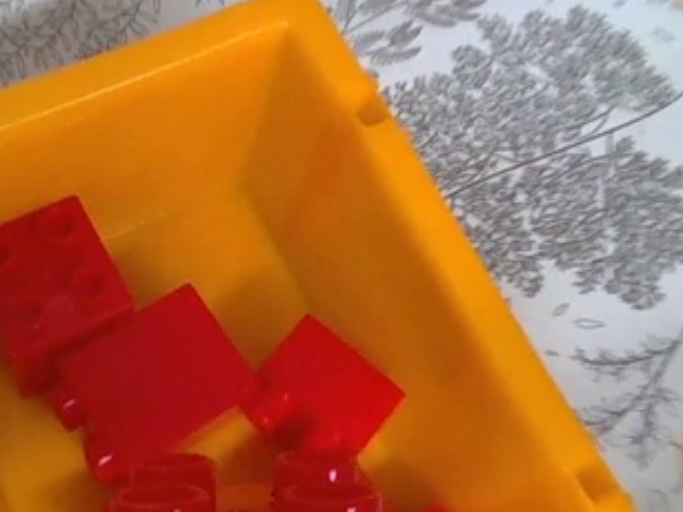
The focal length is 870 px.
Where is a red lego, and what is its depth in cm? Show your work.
Pixel: (50, 288)
Opposite edges: (16, 218), (75, 343)
Size in pixels = √((75 − 16)² + (343 − 218)²) = 138 px
Physical size ≈ 3.3 cm
Distance from the camera = focal length × physical size ÷ size in pixels = 870 × 3.3 ÷ 138 = 20.8 cm
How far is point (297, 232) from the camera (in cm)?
23.5
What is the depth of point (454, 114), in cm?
27.8
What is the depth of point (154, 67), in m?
0.180
